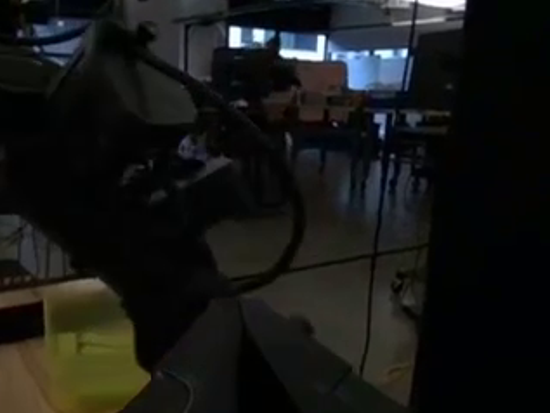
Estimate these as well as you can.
1. Which sits further from the lens, the surface at (346, 111) or the surface at (347, 394)?
Probably the surface at (346, 111).
2. Which sits further from the lens, the surface at (226, 245) or the surface at (365, 25)?
Probably the surface at (365, 25).
3. Which sits further from the lens, the surface at (212, 13) or the surface at (183, 131)?
Probably the surface at (212, 13).
